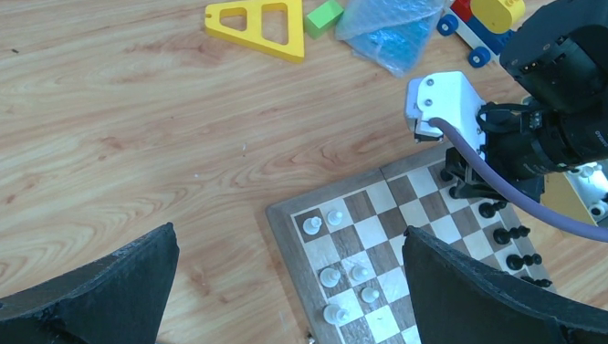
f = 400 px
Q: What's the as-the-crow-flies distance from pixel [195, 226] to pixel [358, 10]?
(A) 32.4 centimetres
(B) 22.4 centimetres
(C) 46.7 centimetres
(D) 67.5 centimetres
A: (A)
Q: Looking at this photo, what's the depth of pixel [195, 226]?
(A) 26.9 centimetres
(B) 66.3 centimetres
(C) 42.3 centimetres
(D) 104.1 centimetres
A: (C)
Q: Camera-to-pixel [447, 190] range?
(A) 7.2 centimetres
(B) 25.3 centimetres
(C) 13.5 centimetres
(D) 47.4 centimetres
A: (D)
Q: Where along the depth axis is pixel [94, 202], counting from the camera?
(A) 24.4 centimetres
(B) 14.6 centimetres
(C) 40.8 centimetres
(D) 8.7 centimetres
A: (C)
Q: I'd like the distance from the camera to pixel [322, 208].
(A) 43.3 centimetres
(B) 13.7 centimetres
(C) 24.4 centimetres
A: (A)
